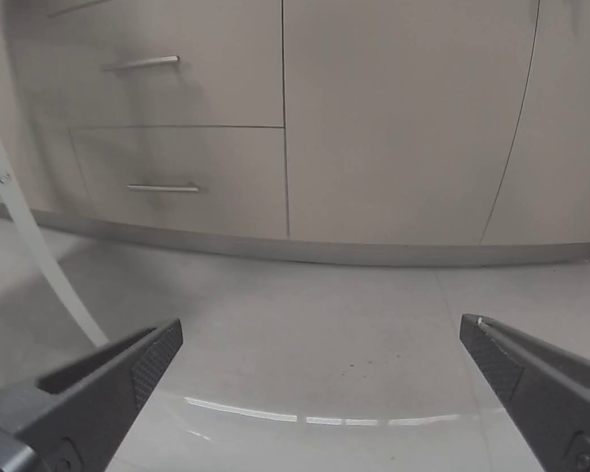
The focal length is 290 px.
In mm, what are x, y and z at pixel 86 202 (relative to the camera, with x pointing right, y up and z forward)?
(-486, 58, 600)

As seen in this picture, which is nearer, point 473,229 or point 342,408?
point 342,408

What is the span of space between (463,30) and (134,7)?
49.5 centimetres

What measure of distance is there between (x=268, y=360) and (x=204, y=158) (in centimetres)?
36.0

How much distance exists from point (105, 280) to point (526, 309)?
93.3cm

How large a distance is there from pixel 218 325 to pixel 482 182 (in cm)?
54.0

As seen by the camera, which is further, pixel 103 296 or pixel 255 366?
pixel 103 296

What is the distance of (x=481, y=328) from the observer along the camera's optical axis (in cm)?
8.3

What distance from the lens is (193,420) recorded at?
1.342 ft

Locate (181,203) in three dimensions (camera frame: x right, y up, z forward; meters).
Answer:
(-0.222, 0.058, 0.554)

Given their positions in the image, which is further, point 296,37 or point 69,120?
point 69,120

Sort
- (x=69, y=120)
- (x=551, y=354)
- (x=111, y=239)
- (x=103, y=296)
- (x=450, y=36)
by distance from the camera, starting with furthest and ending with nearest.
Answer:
1. (x=111, y=239)
2. (x=103, y=296)
3. (x=69, y=120)
4. (x=450, y=36)
5. (x=551, y=354)

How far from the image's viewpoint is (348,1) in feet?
0.99

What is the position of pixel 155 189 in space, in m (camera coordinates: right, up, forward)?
(-0.261, 0.079, 0.515)

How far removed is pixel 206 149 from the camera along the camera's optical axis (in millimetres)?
473

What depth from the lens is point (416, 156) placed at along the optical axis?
42.9 cm

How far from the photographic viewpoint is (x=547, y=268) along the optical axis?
23.56 inches

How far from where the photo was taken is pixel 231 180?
506 millimetres

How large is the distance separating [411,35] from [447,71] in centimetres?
7.5

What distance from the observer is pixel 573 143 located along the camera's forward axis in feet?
1.20

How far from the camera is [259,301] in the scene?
0.60 meters

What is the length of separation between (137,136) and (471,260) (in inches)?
29.78

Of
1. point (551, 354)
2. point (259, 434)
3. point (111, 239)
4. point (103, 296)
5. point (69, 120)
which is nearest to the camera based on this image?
point (551, 354)
